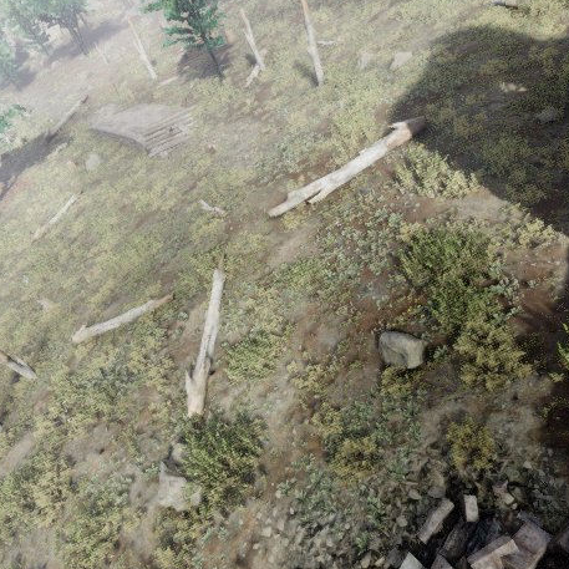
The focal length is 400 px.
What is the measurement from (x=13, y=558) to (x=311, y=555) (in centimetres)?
732

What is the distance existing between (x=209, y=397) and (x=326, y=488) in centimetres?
369

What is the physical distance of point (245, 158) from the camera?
17.2 metres

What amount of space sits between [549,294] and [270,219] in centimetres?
800

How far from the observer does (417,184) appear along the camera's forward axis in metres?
10.7

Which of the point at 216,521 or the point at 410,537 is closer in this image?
the point at 410,537

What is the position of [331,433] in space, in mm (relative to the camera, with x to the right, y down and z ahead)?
(948, 2890, 7896)

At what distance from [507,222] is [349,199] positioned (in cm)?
444

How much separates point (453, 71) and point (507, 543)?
1297cm

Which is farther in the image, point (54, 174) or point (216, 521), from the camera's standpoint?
point (54, 174)

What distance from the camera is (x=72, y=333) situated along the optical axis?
14534mm

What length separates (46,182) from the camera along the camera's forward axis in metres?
29.7

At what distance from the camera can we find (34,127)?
4269cm

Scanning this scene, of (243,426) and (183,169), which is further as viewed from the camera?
(183,169)

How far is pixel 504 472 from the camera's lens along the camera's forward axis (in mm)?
5998

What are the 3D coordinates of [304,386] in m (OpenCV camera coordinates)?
(0.47, 2.22, 8.87)

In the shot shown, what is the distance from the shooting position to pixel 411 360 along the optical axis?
7.74 meters

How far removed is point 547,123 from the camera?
9.67m

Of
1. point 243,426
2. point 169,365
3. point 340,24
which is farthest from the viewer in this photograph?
point 340,24

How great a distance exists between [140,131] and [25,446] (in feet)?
63.8

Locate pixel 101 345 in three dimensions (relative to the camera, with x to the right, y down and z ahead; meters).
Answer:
(-5.73, 1.88, 13.08)

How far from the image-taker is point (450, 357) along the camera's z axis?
7.74m

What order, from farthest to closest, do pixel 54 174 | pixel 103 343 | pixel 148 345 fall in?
pixel 54 174 > pixel 103 343 > pixel 148 345
